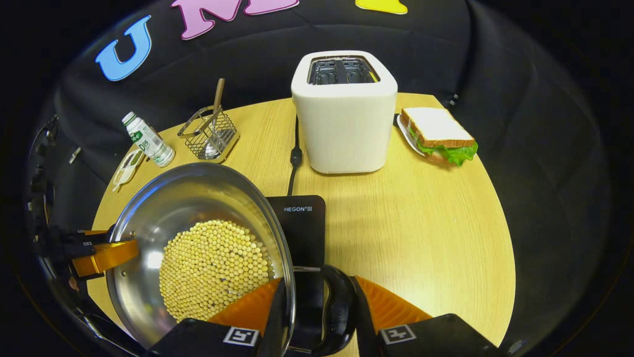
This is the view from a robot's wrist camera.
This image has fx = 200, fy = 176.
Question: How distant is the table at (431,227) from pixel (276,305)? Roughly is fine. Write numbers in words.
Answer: Twenty-four centimetres

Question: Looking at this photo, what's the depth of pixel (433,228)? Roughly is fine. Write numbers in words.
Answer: Twenty-four centimetres

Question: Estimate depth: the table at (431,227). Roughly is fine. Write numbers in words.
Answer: Twenty-four centimetres

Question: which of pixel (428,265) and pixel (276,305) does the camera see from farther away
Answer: Pixel (428,265)

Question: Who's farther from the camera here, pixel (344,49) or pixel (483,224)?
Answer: Pixel (344,49)

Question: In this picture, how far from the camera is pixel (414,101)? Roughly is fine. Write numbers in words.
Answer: Forty-two centimetres

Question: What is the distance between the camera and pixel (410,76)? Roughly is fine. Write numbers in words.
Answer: Fifty-seven centimetres

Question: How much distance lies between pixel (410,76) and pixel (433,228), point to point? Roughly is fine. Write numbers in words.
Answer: Sixty-two centimetres

